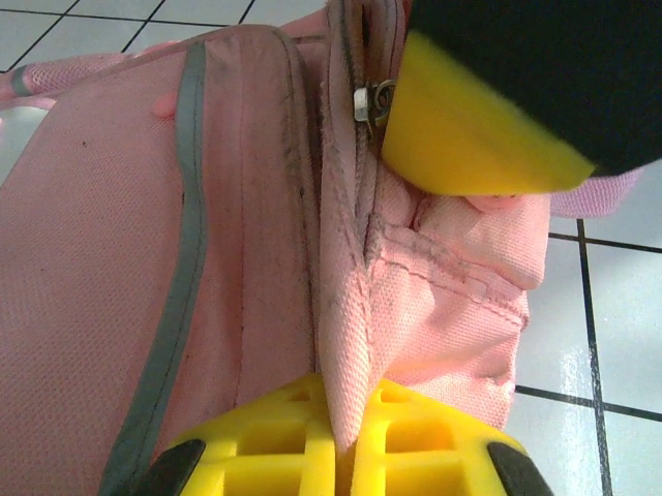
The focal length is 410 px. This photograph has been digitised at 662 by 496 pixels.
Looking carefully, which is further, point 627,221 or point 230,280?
point 627,221

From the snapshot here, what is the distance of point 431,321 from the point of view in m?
0.095

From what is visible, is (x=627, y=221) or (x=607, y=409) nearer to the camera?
(x=607, y=409)

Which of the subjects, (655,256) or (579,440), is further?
(655,256)

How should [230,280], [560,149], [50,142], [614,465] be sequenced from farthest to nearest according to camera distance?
[50,142] → [614,465] → [230,280] → [560,149]

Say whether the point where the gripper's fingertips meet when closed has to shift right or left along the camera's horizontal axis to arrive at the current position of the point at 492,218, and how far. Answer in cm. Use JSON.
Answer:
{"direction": "right", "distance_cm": 3.6}

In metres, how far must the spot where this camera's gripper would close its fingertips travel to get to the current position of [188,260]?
0.090

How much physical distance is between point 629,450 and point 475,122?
0.211 metres

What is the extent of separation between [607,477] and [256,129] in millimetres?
221

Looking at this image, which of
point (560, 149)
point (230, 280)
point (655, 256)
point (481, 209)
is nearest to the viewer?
point (560, 149)

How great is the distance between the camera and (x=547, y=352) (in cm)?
21.7

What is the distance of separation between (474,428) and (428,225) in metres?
0.043

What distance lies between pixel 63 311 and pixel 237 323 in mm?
72

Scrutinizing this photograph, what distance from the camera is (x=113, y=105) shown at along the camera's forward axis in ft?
0.713

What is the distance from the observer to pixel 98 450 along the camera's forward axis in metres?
0.131

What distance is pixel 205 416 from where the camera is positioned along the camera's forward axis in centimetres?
12.8

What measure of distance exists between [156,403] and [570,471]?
0.185 metres

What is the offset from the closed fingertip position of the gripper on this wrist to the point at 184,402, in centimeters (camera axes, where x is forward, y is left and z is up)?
(4.0, 4.9, -1.6)

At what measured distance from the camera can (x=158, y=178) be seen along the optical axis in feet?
0.596

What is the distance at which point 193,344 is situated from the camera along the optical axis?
0.142 m

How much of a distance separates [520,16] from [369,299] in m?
0.050

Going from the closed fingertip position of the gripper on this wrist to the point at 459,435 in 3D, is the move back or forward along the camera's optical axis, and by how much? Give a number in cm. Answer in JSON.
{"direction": "back", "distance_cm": 2.7}

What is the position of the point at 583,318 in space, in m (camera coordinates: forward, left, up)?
(0.225, -0.142, -0.038)

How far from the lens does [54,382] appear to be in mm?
142

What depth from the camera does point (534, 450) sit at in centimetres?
19.4

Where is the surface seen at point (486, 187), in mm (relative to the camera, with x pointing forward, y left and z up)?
(74, -29, 11)

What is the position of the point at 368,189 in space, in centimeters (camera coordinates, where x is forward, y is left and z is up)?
(8.9, -0.9, 1.3)
